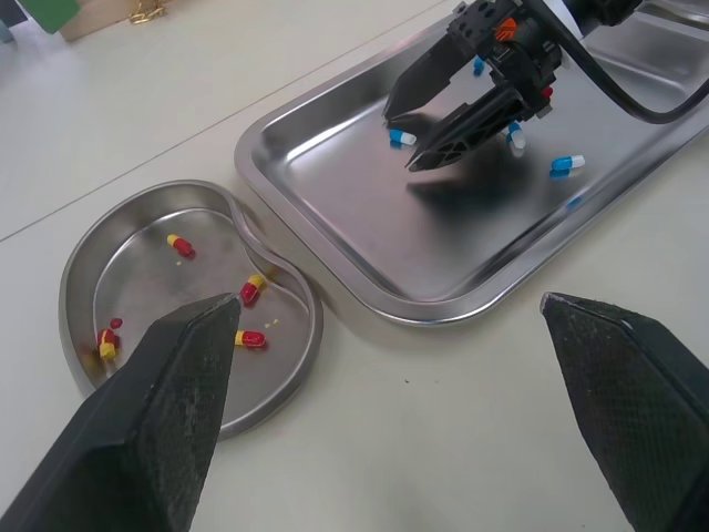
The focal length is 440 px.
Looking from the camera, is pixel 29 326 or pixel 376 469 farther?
pixel 29 326

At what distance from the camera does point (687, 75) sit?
11.93 inches

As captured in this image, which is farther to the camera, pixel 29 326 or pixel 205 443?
pixel 29 326

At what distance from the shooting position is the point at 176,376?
6.7cm

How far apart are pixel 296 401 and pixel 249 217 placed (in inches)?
5.16

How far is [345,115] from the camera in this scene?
32.8 centimetres

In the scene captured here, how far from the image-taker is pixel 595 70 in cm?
20.9

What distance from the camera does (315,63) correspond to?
0.390m

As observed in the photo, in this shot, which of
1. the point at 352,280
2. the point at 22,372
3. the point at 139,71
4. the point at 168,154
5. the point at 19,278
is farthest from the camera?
the point at 139,71

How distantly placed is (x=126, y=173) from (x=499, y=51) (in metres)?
0.276

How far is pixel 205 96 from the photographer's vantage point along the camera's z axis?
382 mm

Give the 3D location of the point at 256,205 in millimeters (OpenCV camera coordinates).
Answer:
(-67, -41, 289)

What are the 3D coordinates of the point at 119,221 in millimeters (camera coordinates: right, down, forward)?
(-151, -29, 274)

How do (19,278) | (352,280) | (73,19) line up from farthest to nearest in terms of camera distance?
(73,19) > (19,278) > (352,280)

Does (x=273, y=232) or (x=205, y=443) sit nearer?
(x=205, y=443)

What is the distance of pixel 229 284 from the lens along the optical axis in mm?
253

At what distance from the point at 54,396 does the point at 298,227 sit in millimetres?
155

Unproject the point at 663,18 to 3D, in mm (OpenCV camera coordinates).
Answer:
(220, -180, 314)

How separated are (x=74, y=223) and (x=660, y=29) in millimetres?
435

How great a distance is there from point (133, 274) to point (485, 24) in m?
0.247

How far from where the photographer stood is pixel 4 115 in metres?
0.411

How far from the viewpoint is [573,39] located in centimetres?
20.4
